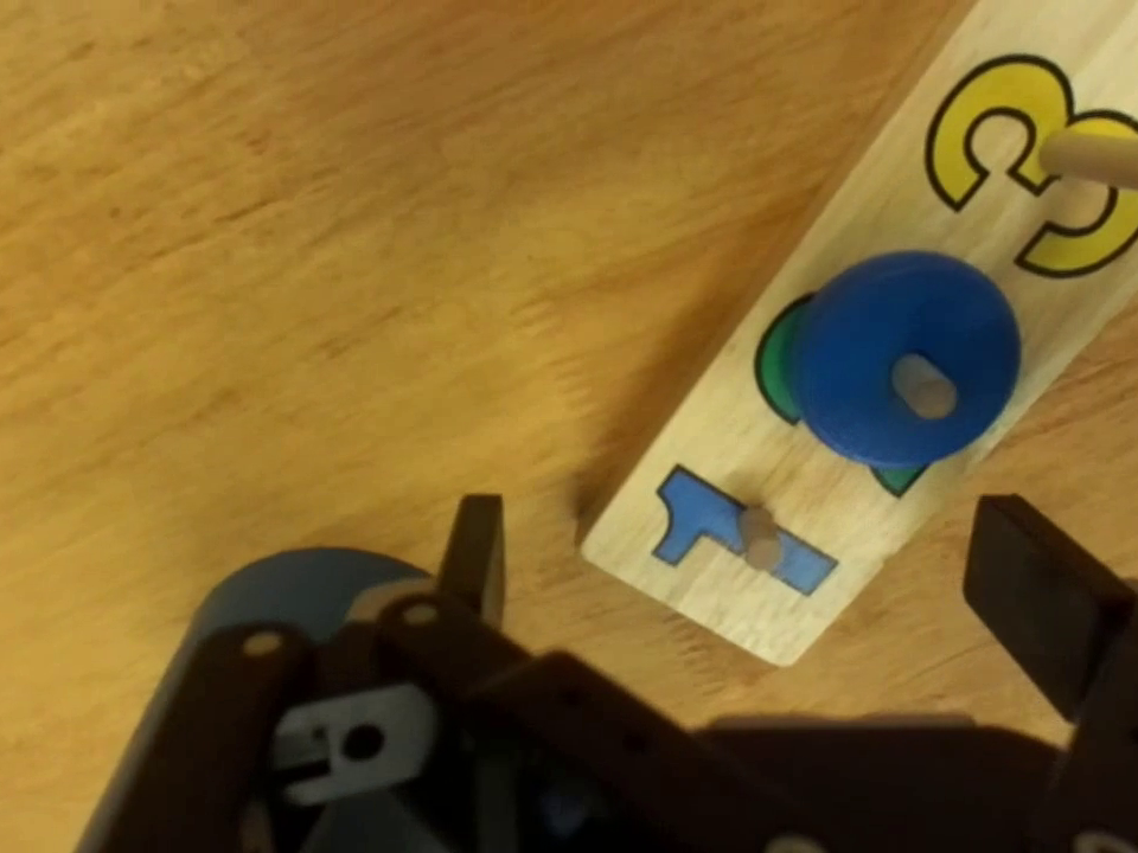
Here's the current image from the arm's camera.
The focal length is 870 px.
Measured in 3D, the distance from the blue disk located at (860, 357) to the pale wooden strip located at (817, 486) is 3.4 centimeters.
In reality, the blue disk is 3.7 centimeters wide.
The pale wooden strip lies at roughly 16.9 centimeters from the camera.
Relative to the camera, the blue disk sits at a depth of 14.3 centimeters.
